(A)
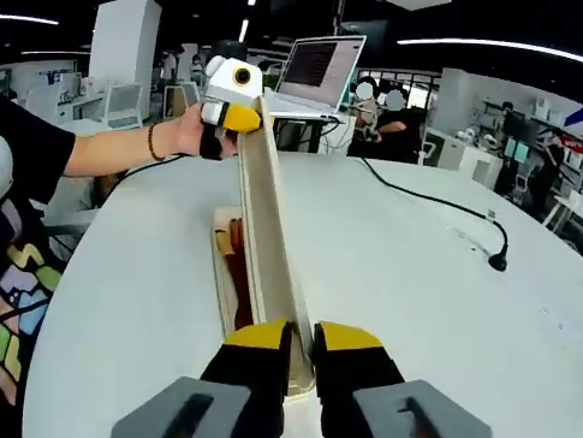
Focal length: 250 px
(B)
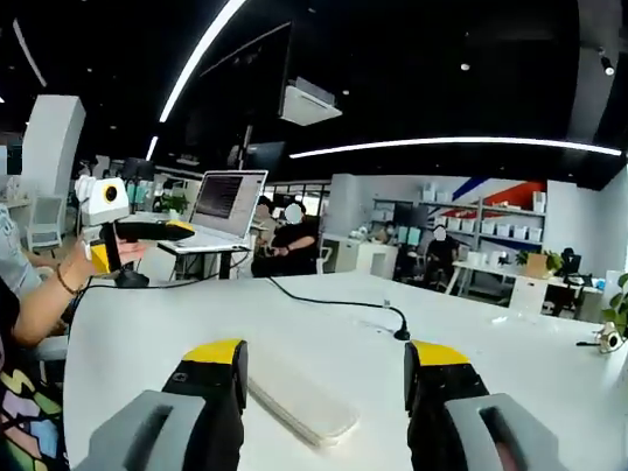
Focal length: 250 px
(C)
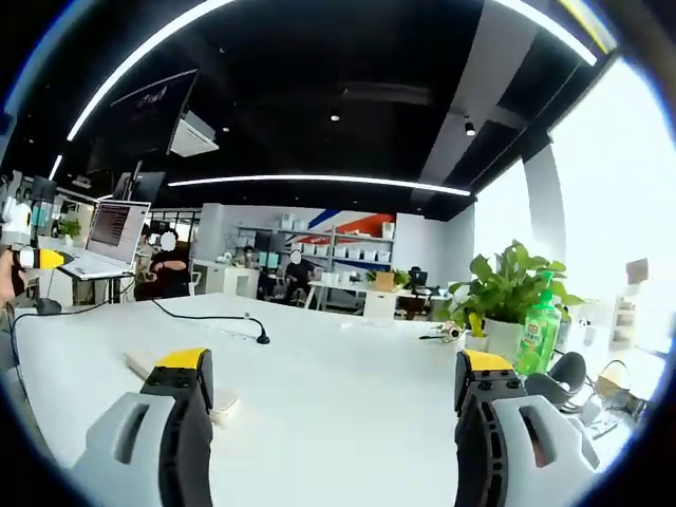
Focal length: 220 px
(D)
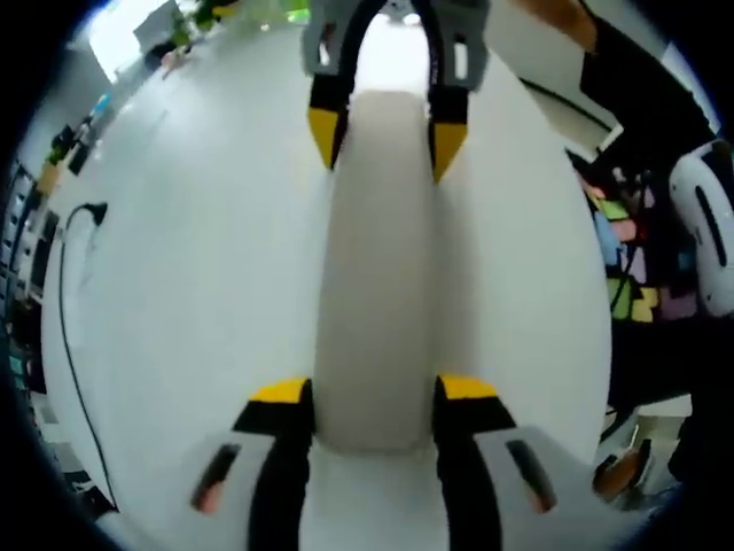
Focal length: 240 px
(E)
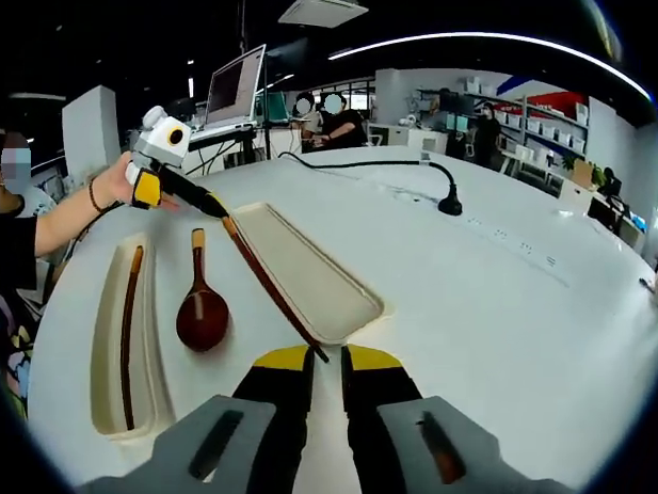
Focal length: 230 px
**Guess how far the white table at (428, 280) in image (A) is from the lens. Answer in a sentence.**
It's about 0.278 m away.

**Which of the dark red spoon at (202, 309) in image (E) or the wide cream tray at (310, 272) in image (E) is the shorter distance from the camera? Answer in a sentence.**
The dark red spoon is closest.

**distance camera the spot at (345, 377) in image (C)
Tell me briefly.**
0.418 m, roughly.

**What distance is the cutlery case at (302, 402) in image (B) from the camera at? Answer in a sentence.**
That's 0.247 m.

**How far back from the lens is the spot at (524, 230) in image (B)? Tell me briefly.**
Roughly 3.333 m from the viewpoint.

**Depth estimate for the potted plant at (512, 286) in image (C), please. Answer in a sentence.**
That's 0.459 m.

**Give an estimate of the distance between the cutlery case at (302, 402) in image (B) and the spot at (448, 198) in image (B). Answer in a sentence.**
It's about 5.399 m.

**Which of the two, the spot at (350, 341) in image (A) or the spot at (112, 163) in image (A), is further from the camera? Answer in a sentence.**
My answer is the spot at (112, 163) in image (A).

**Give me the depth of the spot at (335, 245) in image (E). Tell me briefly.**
About 0.220 m from the camera.

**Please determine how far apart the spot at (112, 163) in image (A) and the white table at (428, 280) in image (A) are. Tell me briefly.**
Around 0.496 m.

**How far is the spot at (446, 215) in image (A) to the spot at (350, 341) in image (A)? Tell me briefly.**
Looks like 0.487 m.

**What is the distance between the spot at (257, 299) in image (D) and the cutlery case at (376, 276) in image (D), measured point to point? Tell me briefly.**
~0.078 m

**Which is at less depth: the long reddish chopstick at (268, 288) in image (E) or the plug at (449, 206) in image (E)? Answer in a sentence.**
Pretty sure it's the long reddish chopstick.

